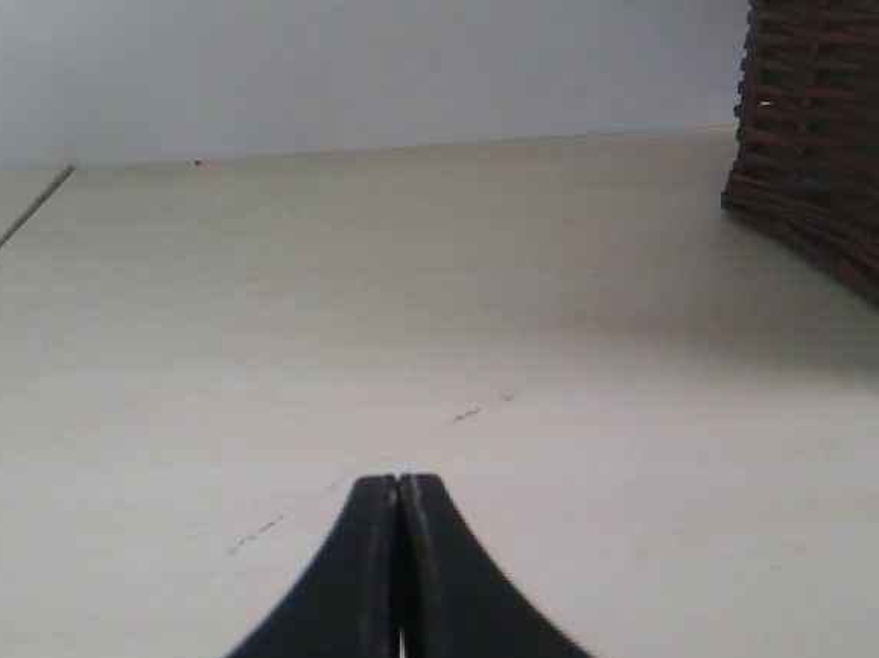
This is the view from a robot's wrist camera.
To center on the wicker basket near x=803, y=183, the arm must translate right.
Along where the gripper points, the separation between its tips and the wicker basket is 34.4 cm.
